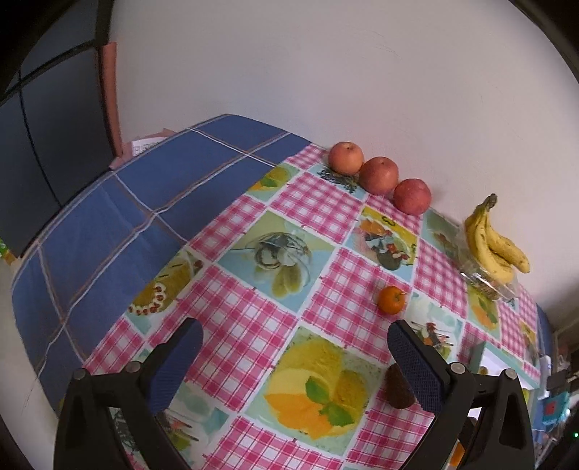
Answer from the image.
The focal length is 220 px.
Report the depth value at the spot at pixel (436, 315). About 268 mm.
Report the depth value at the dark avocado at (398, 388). About 185 mm.
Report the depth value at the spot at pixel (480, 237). About 275 mm.
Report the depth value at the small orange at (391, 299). About 244 mm.
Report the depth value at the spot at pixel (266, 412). About 174 mm.
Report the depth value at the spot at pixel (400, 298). About 244 mm.
